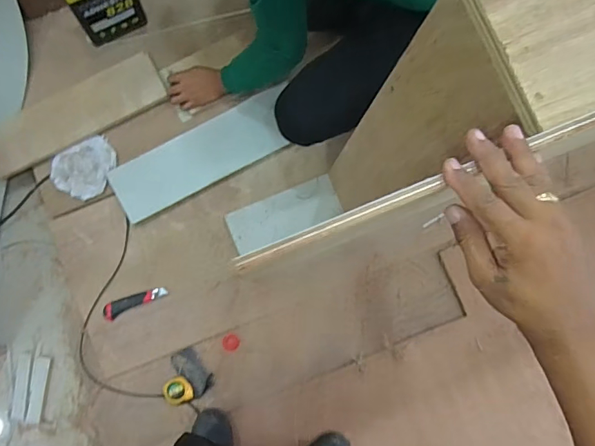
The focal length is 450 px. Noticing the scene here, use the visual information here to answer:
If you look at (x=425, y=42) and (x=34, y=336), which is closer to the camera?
(x=425, y=42)

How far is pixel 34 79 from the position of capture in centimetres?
117.9

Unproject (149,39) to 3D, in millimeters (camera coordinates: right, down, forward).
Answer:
(-407, -497, 1213)

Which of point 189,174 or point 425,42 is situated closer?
point 425,42

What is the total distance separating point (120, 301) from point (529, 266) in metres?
0.981

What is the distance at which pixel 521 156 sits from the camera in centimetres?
40.1

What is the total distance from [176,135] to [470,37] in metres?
0.872

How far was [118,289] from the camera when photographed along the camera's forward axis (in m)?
1.107

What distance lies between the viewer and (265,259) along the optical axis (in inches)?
15.06

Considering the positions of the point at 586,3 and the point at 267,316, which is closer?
the point at 586,3

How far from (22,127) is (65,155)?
6.68 inches

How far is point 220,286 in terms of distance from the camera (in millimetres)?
1134

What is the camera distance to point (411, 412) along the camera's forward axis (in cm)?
111.1

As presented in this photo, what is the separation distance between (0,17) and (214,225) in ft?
2.556

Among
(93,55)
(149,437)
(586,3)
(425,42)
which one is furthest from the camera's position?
(93,55)

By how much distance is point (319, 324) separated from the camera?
1120 mm

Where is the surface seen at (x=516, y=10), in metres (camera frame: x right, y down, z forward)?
(0.189, -0.186, 0.438)

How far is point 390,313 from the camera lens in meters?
1.196

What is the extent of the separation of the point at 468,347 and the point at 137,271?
87.7cm

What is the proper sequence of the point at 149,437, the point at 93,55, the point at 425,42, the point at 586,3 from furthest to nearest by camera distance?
the point at 93,55, the point at 149,437, the point at 425,42, the point at 586,3

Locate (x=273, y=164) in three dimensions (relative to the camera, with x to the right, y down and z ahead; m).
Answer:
(-0.069, -0.153, 1.199)

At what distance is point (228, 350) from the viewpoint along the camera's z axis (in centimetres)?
112.6

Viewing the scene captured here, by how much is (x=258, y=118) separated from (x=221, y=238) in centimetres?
32.7
